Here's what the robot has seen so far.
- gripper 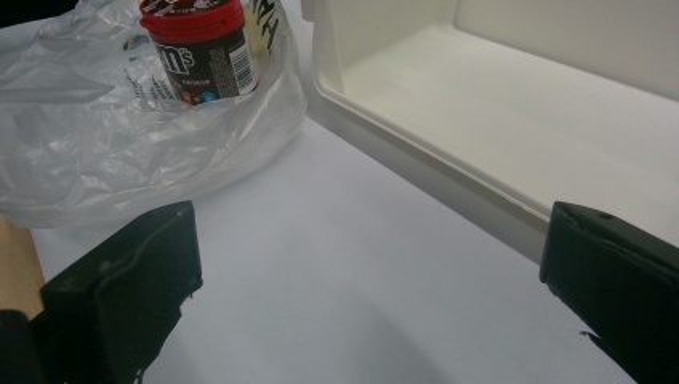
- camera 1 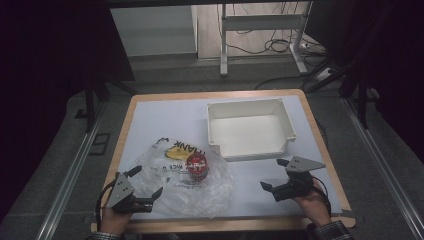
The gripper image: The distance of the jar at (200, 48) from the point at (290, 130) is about 80 mm.
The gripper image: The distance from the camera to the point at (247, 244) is 183 mm.
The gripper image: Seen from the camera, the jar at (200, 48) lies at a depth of 222 mm.
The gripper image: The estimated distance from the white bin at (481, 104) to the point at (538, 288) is 148 mm.
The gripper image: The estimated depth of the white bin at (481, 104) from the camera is 259 mm.
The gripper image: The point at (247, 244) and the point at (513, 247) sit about 138 mm from each other.
